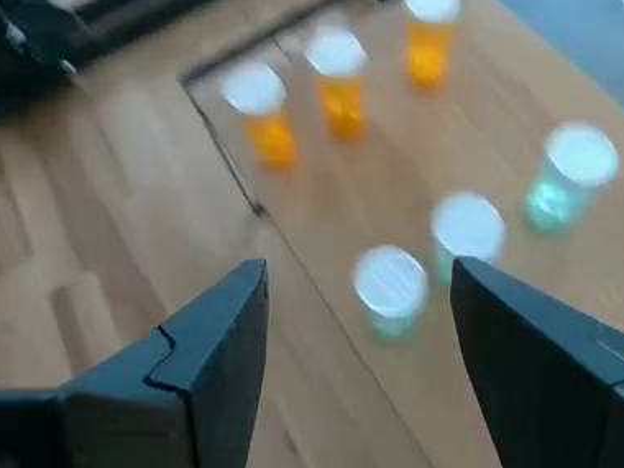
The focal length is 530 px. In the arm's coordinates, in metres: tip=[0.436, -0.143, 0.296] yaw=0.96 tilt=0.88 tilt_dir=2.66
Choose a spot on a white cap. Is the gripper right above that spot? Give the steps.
White cap: at (390, 271)
Where the gripper would land: (391, 391)
Gap right in the picture ~ 0.003 m
Gap up in the picture ~ 0.035 m
Picture right, in the arm's axes = (cos(yaw), sin(yaw)) = (cos(0.96), sin(0.96)) = (0.574, 0.819)
Picture up, in the arm's axes = (-sin(yaw), cos(yaw)) = (-0.819, 0.574)
Move = gap right * picture right + gap up * picture up = 0.003 * (0.574, 0.819) + 0.035 * (-0.819, 0.574) = (-0.027, 0.023) m
Target = tip + move = (0.436, -0.143) + (-0.027, 0.023) = (0.409, -0.120) m
Length of the move = sqrt((-0.027)**2 + 0.023**2) = 0.035 m
Lined up (within 0.02 m)? 0.035 >= 0.02, so no
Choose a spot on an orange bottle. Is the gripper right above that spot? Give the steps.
Orange bottle: at (334, 48)
Where the gripper would land: (391, 391)
Gap right in the picture ~ -0.016 m
Gap up in the picture ~ 0.147 m
Picture right, in the arm's axes = (cos(yaw), sin(yaw)) = (cos(0.96), sin(0.96)) = (0.574, 0.819)
Picture up, in the arm's axes = (-sin(yaw), cos(yaw)) = (-0.819, 0.574)
Move = gap right * picture right + gap up * picture up = -0.016 * (0.574, 0.819) + 0.147 * (-0.819, 0.574) = (-0.130, 0.071) m
Target = tip + move = (0.436, -0.143) + (-0.130, 0.071) = (0.306, -0.072) m
Length of the move = sqrt((-0.130)**2 + 0.071**2) = 0.148 m
Lined up (within 0.02 m)? 0.148 >= 0.02, so no
